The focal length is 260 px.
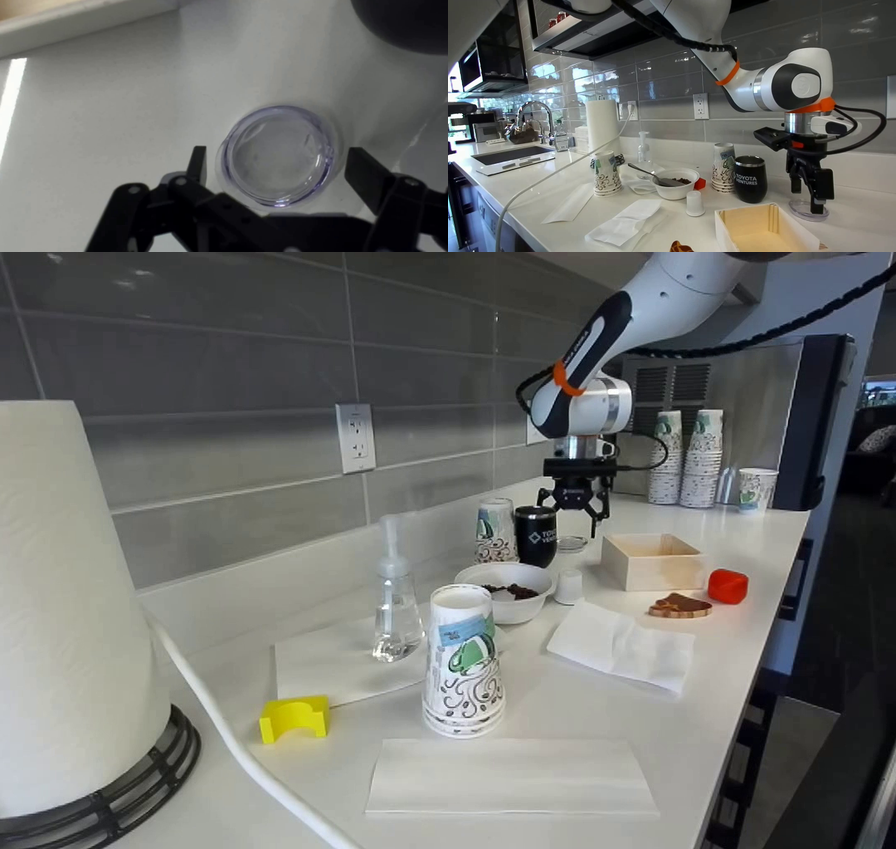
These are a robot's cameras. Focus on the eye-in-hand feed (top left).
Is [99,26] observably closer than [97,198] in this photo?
Yes

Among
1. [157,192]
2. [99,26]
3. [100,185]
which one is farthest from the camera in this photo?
[100,185]

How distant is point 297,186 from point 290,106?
0.205 ft

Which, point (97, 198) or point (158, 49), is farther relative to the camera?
point (97, 198)

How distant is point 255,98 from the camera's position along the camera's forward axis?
17.6 cm

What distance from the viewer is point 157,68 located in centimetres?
17.0

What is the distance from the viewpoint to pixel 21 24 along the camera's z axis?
0.10 metres

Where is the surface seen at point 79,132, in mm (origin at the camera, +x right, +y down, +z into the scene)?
(-102, 4, 185)

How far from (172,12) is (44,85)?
99 mm

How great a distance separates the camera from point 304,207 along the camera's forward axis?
203 mm

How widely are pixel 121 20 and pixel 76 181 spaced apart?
12.6cm

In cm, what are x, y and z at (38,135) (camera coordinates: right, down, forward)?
(-13.1, 0.7, 18.6)

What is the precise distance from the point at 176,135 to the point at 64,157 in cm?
8.5

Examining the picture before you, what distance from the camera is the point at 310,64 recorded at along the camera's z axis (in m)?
0.17

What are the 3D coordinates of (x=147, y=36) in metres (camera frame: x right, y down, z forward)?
(-0.048, -0.056, 0.163)

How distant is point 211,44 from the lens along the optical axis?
0.540ft

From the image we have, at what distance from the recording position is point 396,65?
168mm

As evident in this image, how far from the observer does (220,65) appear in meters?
0.17

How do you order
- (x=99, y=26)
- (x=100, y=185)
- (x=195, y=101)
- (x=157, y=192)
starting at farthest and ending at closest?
(x=100, y=185) > (x=195, y=101) > (x=99, y=26) > (x=157, y=192)

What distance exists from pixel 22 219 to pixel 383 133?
0.926ft

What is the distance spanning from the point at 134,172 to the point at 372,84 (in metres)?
0.18

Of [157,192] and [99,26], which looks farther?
[99,26]

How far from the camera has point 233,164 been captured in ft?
0.62
